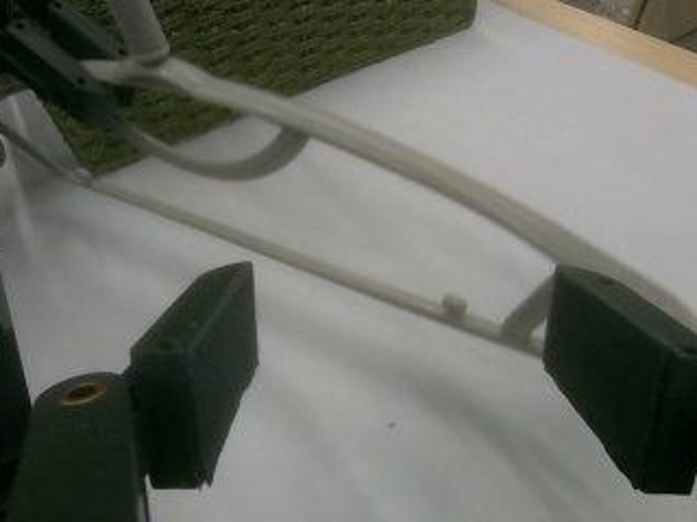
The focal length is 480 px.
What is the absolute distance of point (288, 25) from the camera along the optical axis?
35.8 cm

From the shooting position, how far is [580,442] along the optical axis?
20.6 centimetres

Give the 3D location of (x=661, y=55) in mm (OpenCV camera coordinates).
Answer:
(297, -196, 440)

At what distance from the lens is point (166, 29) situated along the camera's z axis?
31.2 cm

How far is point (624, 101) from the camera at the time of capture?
1.201 feet

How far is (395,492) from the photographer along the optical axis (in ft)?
0.655

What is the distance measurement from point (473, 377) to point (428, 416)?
0.101 ft

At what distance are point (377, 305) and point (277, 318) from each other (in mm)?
55

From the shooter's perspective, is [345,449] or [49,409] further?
[345,449]

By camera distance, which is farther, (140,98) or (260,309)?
(140,98)

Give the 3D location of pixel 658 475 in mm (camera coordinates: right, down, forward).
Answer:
(49, 34, 73)

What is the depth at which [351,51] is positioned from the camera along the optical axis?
40.3 cm

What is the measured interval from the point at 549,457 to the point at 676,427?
0.497 ft

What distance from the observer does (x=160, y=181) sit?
33.9cm

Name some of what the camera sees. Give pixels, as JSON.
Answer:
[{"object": "hanger", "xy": [421, 164]}]

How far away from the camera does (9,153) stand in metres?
0.372

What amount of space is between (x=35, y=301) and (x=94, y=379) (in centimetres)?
25.5

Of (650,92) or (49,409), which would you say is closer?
(49,409)
